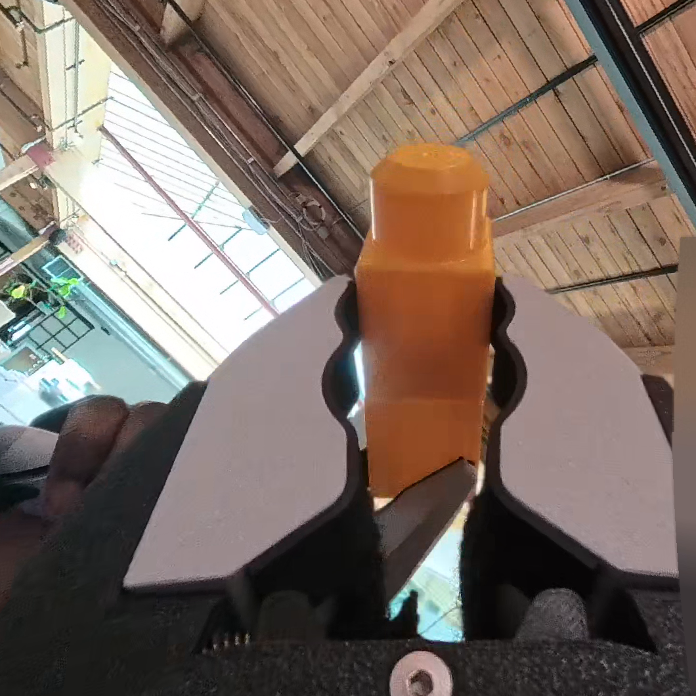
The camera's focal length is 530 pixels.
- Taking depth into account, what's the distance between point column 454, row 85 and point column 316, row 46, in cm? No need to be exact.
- approximately 108 centimetres
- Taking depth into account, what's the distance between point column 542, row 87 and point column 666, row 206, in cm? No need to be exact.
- approximately 90 centimetres
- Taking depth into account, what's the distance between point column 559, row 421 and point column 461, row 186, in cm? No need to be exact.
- approximately 5 centimetres
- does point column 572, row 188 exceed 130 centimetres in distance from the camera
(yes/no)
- yes
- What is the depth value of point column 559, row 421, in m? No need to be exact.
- approximately 0.08 metres
